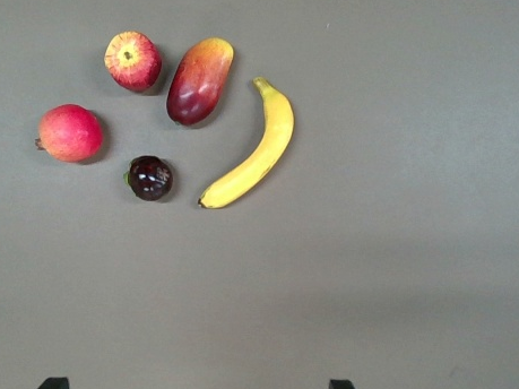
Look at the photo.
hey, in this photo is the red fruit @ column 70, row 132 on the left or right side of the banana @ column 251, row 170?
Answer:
Left.
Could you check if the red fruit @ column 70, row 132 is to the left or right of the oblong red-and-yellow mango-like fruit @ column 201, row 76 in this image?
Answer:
Left.
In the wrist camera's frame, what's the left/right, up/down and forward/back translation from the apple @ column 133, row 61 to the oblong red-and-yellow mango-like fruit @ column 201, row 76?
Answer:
Right by 8.5 cm, down by 1.7 cm, forward by 0.5 cm.
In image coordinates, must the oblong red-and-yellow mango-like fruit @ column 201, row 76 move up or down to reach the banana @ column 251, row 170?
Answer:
Down.
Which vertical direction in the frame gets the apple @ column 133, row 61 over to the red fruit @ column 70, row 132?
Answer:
Down.
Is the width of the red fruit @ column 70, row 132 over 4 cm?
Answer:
Yes.
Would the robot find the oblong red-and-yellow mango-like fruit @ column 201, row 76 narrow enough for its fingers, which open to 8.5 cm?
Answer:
Yes.
